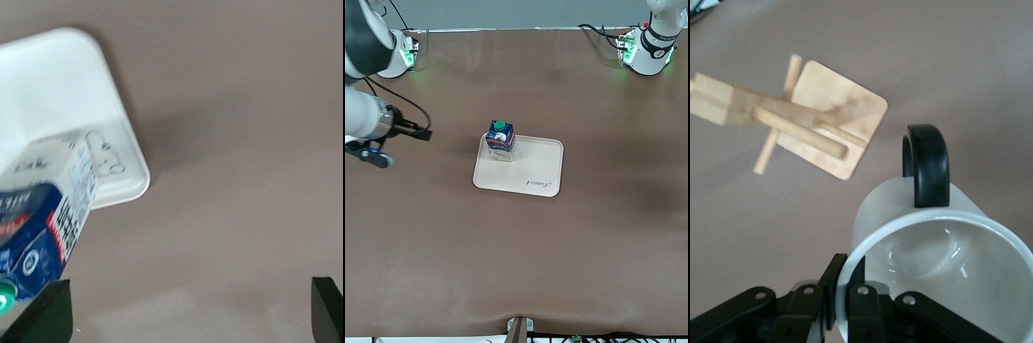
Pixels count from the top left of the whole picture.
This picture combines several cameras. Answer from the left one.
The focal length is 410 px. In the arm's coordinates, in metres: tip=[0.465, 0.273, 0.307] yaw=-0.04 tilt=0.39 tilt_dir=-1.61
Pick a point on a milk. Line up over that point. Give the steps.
Milk: at (21, 234)
Going straight down, the gripper lands at: (203, 53)
Offset right in the image: about -0.136 m
Offset up in the image: about -0.080 m
Image right, in the arm's axes = (cos(yaw), sin(yaw)) = (cos(-0.04), sin(-0.04)) = (0.999, -0.040)
Image up, in the arm's axes = (-sin(yaw), cos(yaw)) = (0.040, 0.999)
Move = offset right * image right + offset up * image up = -0.136 * (0.999, -0.040) + (-0.080) * (0.040, 0.999) = (-0.139, -0.074) m
New position = tip + move = (0.465, 0.273) + (-0.139, -0.074) = (0.326, 0.199) m
Distance to move = sqrt((-0.139)^2 + (-0.074)^2) = 0.157 m
Lined up before moving (within 0.02 m)? 0.157 >= 0.02, so no
